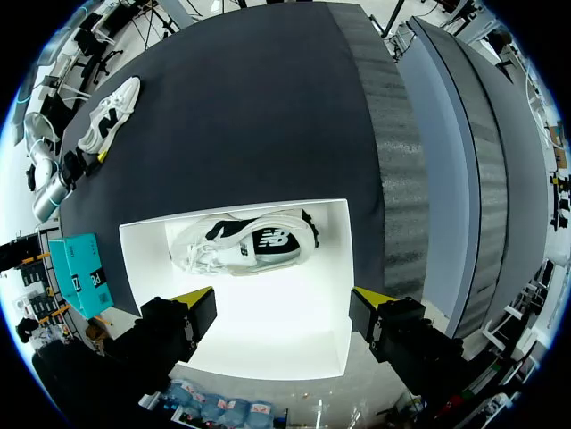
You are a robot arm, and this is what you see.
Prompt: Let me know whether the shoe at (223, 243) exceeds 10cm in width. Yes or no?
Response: No

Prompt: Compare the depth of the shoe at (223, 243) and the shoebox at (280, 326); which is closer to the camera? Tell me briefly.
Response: Should be the shoe.

